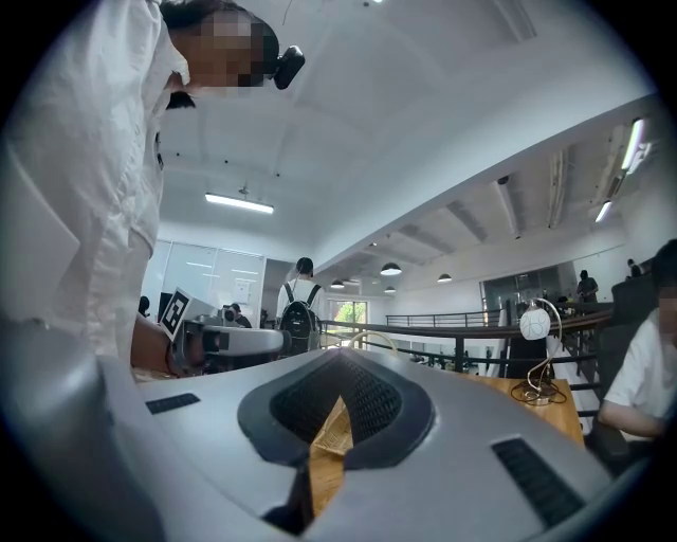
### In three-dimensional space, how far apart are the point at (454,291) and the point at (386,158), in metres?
5.72

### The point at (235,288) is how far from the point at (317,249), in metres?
2.09

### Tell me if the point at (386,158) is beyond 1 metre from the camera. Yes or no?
yes

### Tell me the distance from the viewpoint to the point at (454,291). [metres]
5.48

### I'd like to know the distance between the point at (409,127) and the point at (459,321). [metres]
6.41

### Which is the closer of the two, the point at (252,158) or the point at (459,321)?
point at (252,158)

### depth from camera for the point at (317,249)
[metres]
3.85

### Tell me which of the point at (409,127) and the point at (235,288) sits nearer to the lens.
point at (409,127)

